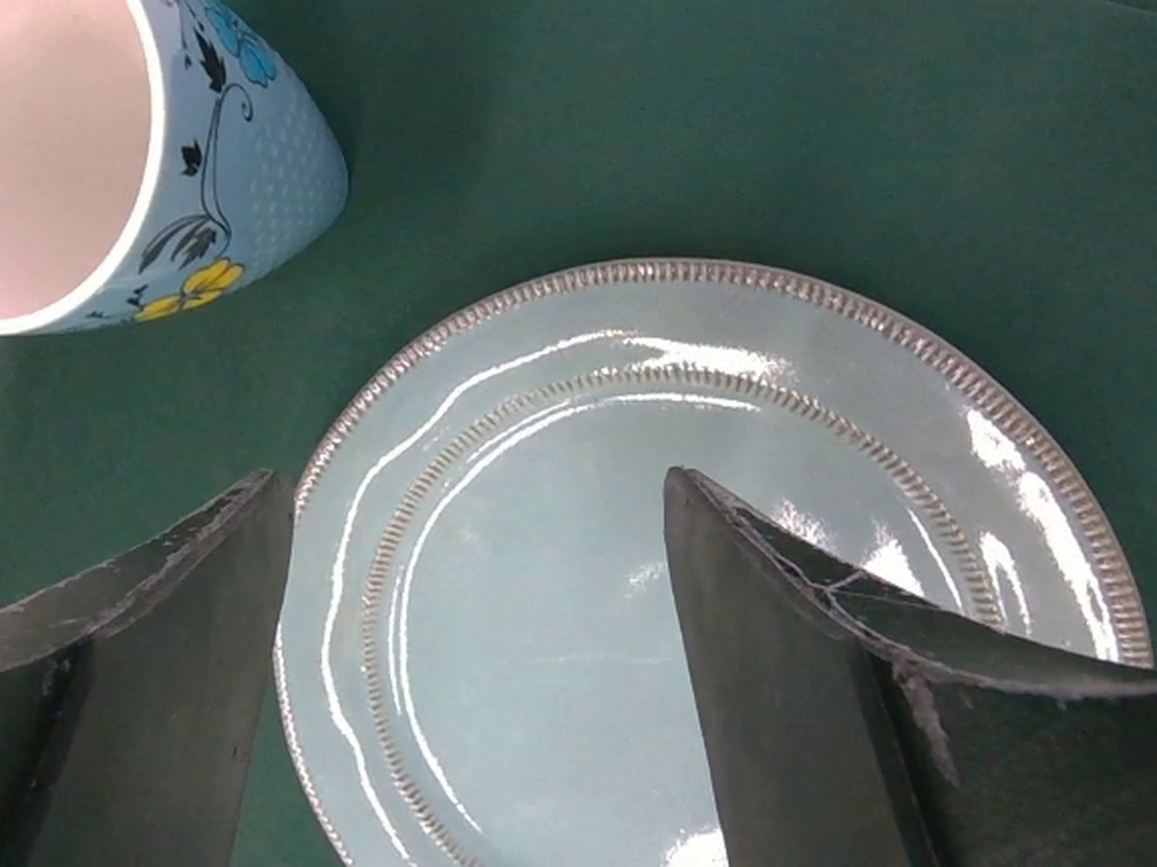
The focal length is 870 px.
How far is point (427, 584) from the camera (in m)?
0.252
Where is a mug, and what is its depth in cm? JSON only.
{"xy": [87, 157], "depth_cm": 22.5}
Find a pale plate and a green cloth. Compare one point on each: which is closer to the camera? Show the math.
Pale plate: pixel (483, 674), depth: about 25.2 cm
Green cloth: pixel (1011, 137), depth: about 20.5 cm
Compare the depths: 20.5 < 25.2
Closer: green cloth
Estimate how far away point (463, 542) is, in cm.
24.8
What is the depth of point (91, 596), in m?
0.090
